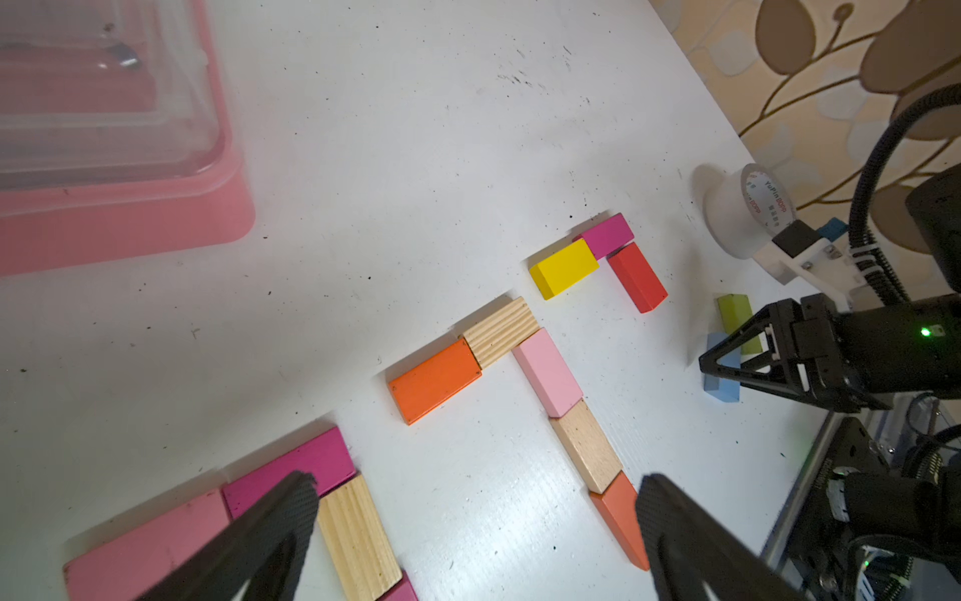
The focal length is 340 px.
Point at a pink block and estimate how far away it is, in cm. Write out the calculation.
Position in the image: (548, 374)
Opposite edges: (531, 384), (565, 364)
Apparent size = sqrt((565 - 531)^2 + (384 - 364)^2) = 39 px
Physical size: about 3.1 cm
Distance = focal length * physical size / apparent size = 340 * 3.1 / 39 = 27.0 cm
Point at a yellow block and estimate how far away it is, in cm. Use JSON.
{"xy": [565, 268], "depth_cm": 29.1}
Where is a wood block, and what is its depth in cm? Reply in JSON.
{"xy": [355, 537], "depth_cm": 18.8}
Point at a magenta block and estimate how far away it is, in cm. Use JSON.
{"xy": [322, 458], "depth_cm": 19.2}
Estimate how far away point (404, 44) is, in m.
0.315
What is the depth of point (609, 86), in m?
0.407
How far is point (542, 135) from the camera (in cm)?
34.6
